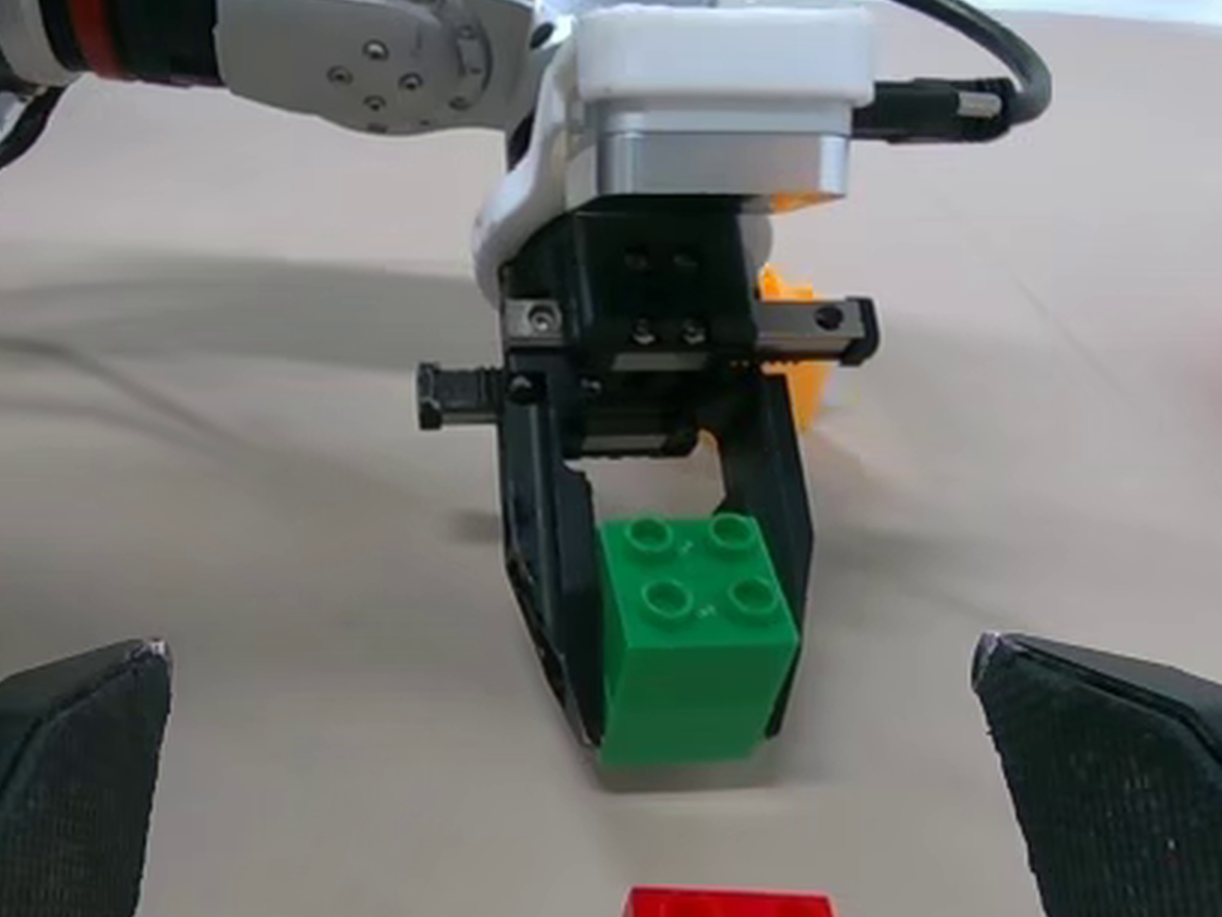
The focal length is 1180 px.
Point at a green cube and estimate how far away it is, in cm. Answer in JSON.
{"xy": [700, 631], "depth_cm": 20.8}
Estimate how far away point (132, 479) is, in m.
0.29
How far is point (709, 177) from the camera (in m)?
0.19
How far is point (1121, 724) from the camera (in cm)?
8.1
